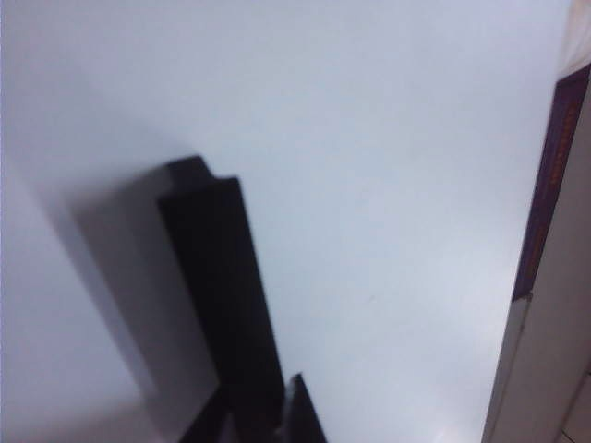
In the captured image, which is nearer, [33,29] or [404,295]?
[33,29]

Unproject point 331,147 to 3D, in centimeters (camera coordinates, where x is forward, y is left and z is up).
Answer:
(12.7, -0.9, 2.3)

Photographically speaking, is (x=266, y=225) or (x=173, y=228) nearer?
(x=173, y=228)

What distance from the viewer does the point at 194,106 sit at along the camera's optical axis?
102mm

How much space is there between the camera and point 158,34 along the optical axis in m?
0.09

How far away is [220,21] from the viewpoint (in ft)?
0.32

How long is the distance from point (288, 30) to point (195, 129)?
0.03m

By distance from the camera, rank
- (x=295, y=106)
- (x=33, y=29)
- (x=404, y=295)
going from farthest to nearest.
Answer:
(x=404, y=295) > (x=295, y=106) > (x=33, y=29)

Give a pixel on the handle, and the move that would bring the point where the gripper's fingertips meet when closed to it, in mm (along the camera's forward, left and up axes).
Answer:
(217,278), offset (4, 11, 25)

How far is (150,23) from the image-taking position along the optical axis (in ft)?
0.30

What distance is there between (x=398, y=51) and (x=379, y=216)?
5.7 centimetres

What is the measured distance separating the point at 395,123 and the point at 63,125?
3.61 inches

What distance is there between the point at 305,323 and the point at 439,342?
3.68 inches

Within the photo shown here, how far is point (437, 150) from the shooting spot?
0.483 feet

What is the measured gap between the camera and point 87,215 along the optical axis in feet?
0.34

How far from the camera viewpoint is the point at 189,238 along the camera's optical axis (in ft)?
0.31

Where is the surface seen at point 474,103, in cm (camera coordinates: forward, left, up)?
(14.4, -5.8, 4.1)

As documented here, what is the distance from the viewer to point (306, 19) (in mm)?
105
